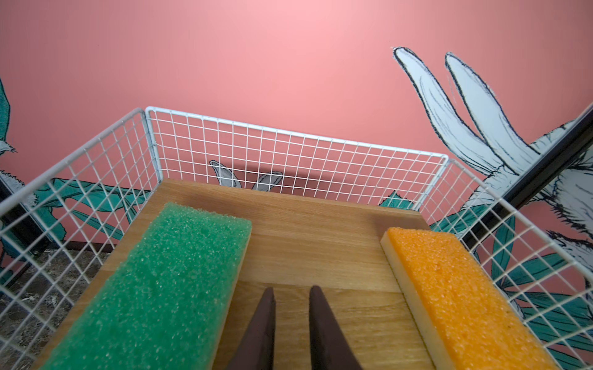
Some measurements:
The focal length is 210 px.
Query: If a spotlight crossed the photo starting at the right edge, would it light the green sponge at (166, 288) before or after lighting the centre?
Result: After
Query: To separate the green sponge at (166, 288) from the orange sponge at (465, 298) by inserting the gripper between them, on which side of the green sponge at (166, 288) does it enter in the image, right or left?
Result: Right
